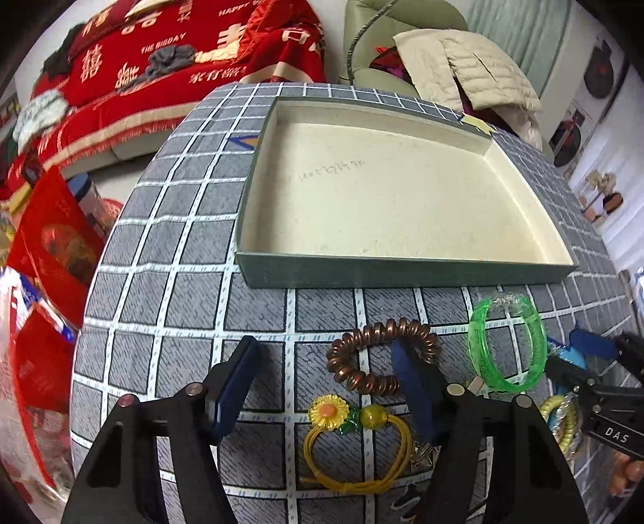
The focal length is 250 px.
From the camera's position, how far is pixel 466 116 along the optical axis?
35.4 cm

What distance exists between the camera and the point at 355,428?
10.5cm

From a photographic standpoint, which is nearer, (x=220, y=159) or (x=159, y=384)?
(x=159, y=384)

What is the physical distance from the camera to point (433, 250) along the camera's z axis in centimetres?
16.5

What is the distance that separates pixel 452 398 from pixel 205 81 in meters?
1.07

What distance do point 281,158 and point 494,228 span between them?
20.4 centimetres

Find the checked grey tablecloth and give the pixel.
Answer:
(169, 250)

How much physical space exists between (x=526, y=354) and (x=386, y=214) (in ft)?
0.50

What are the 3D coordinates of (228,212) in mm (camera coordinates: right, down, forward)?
(-70, -46, 167)

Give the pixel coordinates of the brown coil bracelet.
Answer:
[378,357]

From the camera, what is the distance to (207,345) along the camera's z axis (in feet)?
0.40

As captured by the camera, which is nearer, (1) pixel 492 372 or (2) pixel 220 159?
(1) pixel 492 372

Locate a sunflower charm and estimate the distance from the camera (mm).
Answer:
[328, 412], 106 mm

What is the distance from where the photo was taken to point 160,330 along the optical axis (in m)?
0.12

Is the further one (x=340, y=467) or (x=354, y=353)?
(x=354, y=353)

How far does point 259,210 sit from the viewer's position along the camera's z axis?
0.16 metres

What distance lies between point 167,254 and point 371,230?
0.14 metres

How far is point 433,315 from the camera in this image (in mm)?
142

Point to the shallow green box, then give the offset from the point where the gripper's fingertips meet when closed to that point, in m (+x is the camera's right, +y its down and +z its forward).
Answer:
[403,274], offset (0.042, -0.035, -0.001)

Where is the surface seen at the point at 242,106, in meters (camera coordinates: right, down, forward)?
(-0.110, -0.228, 0.265)

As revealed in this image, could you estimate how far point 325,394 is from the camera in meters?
0.12
